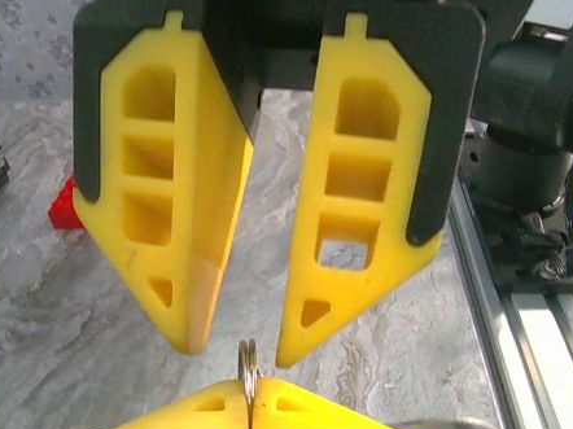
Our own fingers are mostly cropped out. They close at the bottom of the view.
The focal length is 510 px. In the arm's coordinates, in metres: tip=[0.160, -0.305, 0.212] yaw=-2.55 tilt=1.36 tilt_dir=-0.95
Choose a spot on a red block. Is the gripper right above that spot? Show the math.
Red block: pixel (61, 218)
Going straight down, the gripper lands: below the image
Error right in the image ~ -0.188 m
Error up in the image ~ 0.306 m
Image right, in the arm's axes = (cos(yaw), sin(yaw)) = (cos(-2.55), sin(-2.55)) = (-0.830, -0.558)
Image up, in the arm's axes = (-sin(yaw), cos(yaw)) = (0.558, -0.830)
Move = error right * image right + error up * image up = -0.188 * (-0.830, -0.558) + 0.306 * (0.558, -0.830) = (0.327, -0.149) m
Target = tip + move = (0.160, -0.305) + (0.327, -0.149) = (0.487, -0.454) m
Length of the move = sqrt(0.327**2 + (-0.149)**2) = 0.359 m
Lined up (within 0.02 m)? 0.359 >= 0.02, so no
